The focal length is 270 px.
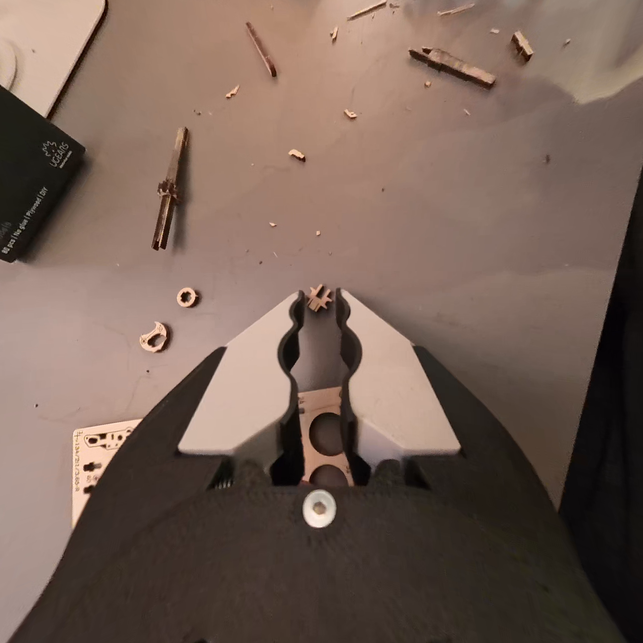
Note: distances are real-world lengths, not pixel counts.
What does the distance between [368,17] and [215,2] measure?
0.396ft

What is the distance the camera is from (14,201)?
0.171 meters

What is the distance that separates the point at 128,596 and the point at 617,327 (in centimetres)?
20.6

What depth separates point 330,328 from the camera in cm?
15.2

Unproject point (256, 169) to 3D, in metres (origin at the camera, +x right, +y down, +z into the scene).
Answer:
(-0.043, -0.099, 0.176)

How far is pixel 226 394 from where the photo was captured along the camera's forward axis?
76 mm

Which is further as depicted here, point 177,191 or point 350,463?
point 177,191

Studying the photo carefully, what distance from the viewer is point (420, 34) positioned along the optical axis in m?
0.175

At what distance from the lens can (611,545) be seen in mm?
126

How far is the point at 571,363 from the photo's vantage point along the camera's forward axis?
0.132m

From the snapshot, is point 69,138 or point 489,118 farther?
point 69,138

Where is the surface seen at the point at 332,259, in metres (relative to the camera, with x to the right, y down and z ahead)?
(0.006, -0.037, 0.159)

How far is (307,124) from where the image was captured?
0.176 metres

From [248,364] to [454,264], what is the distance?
4.86 inches

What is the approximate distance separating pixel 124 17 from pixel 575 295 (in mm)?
376

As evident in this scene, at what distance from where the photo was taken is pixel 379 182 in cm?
16.3

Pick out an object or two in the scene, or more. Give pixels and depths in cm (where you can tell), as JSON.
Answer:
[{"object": "plywood parts sheet", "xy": [90, 462], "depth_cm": 15.7}, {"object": "grey table", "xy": [417, 226], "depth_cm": 15.5}, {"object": "ring", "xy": [188, 297]}]

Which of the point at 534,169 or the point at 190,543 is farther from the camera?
the point at 534,169
